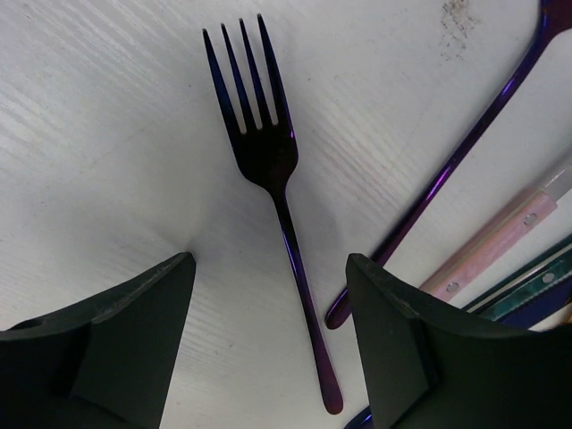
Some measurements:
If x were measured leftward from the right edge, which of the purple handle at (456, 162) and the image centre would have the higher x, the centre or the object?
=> the centre
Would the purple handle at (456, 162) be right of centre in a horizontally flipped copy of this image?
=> no
